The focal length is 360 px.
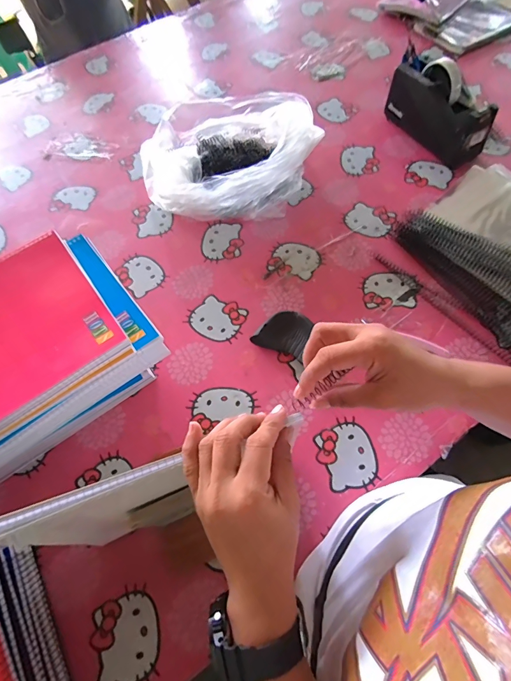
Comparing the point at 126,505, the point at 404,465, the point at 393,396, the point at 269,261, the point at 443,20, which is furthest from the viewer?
the point at 443,20

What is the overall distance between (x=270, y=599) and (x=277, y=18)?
122.6cm

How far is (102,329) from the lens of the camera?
0.397m

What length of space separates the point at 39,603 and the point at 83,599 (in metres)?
0.045

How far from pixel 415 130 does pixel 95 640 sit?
36.85 inches

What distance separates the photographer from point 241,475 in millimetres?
236

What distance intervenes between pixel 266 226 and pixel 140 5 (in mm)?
1895

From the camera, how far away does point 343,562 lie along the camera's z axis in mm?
319

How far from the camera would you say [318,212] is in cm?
64.4

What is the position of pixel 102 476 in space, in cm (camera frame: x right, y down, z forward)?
(-19.7, 17.6, 46.5)

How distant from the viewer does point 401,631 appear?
0.668 ft

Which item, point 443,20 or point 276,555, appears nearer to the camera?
point 276,555

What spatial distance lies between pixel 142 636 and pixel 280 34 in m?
1.234

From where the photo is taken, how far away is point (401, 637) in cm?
20.1

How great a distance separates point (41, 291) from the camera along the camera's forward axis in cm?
48.1

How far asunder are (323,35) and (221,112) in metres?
0.469

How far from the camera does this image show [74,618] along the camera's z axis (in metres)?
0.402

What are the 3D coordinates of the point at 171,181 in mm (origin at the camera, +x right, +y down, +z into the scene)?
(-141, -268, 607)

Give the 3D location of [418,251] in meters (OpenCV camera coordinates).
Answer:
(0.266, -0.145, 0.588)

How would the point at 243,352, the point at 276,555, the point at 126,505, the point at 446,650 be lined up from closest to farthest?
the point at 446,650 → the point at 276,555 → the point at 126,505 → the point at 243,352

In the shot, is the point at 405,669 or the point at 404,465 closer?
the point at 405,669

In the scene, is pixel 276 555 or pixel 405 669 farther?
pixel 276 555

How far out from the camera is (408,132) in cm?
71.5
